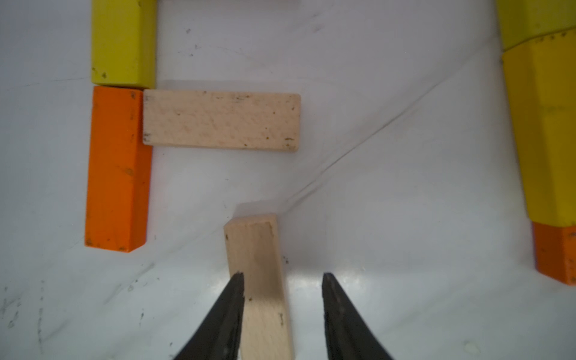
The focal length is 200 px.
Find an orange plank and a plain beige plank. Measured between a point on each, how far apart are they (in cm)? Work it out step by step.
Orange plank: at (121, 158), depth ≈ 11.5 cm
Plain beige plank: at (202, 119), depth ≈ 11.2 cm
Offset in the image plane ≈ 5.2 cm
Depth offset = 11.5 - 11.2 = 0.3 cm
Distance = √(offset in the image plane² + depth offset²) = √(5.2² + 0.3²) = 5.2 cm
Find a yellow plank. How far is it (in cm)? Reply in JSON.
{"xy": [123, 19], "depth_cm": 11.1}
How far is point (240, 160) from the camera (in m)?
0.124
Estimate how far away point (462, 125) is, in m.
0.116
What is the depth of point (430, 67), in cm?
11.6
